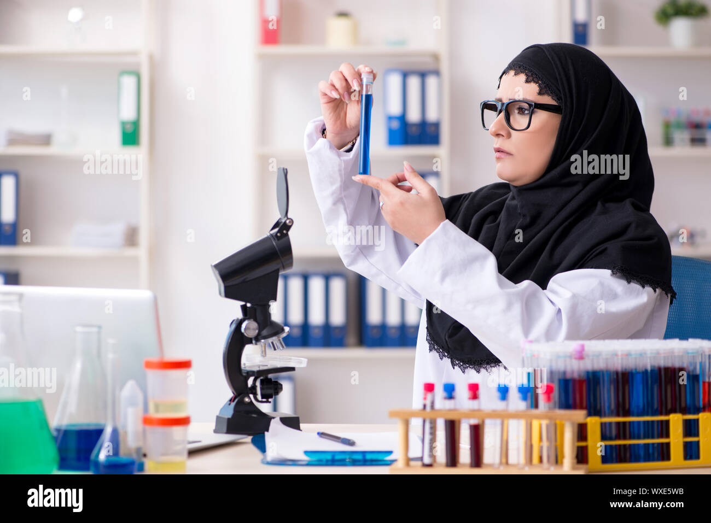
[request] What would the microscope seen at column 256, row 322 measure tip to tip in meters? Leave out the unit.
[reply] 0.38
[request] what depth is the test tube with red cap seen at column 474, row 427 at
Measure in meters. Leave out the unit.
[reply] 1.31
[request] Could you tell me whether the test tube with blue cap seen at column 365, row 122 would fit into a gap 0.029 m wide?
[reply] Yes.
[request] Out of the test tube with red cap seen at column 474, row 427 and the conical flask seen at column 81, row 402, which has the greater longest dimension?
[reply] conical flask
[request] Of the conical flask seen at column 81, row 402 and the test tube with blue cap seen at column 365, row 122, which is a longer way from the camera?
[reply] test tube with blue cap
